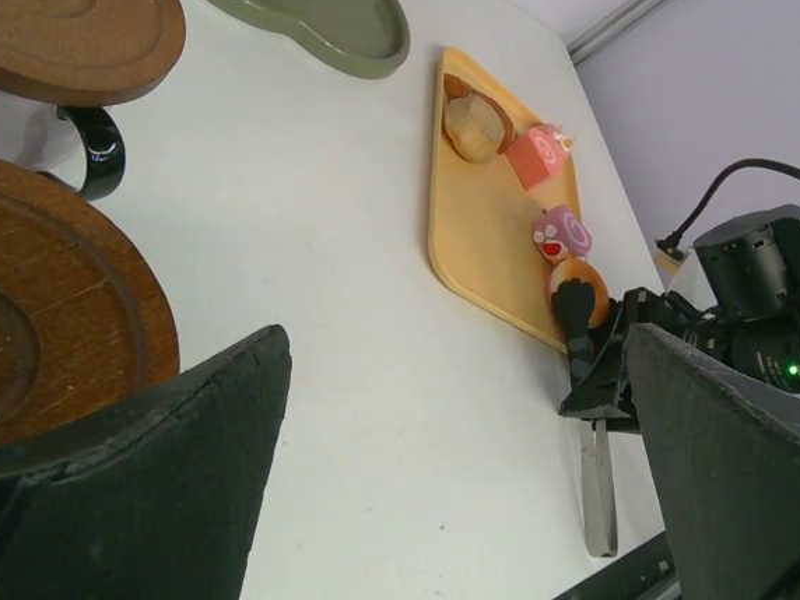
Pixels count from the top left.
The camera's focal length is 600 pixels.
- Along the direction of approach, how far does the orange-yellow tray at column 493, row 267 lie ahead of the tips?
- 25.8 cm
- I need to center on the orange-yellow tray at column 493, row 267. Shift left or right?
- right
